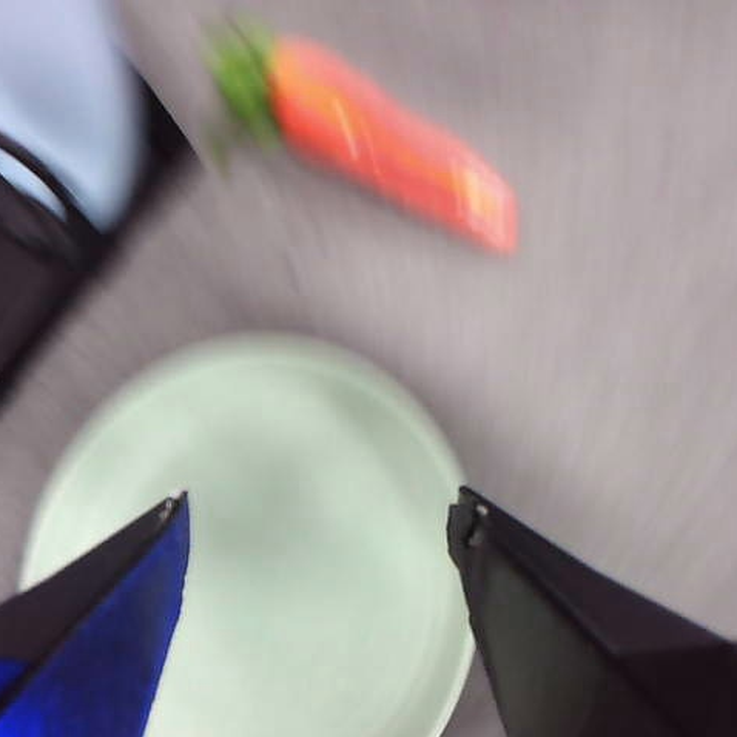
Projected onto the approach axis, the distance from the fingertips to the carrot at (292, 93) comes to twenty-five centimetres.
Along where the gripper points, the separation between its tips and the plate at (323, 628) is twelve centimetres.
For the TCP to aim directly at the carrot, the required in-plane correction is one centimetre to the left and eight centimetres up.
